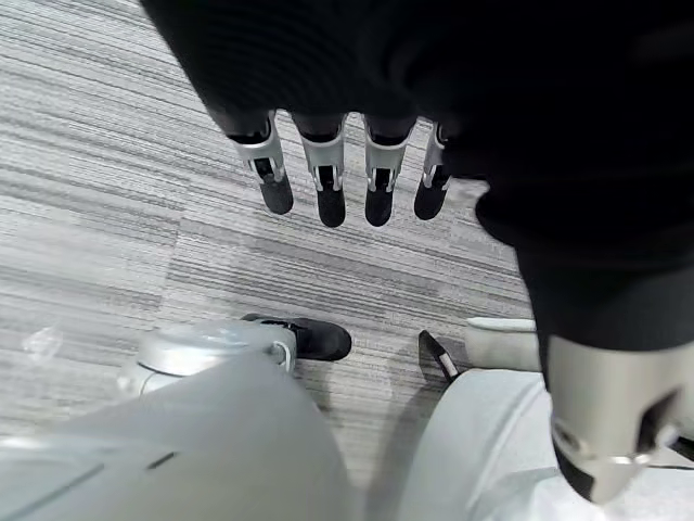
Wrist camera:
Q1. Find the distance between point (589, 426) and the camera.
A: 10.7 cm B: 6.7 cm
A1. B

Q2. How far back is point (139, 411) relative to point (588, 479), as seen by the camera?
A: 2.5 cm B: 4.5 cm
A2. B

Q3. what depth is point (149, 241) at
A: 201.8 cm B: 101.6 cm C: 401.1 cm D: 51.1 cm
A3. D

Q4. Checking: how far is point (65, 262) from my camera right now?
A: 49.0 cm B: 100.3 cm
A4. A

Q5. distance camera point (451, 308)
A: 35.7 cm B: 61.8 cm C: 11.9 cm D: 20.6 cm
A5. B

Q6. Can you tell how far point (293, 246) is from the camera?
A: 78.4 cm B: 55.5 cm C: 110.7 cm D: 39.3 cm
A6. B

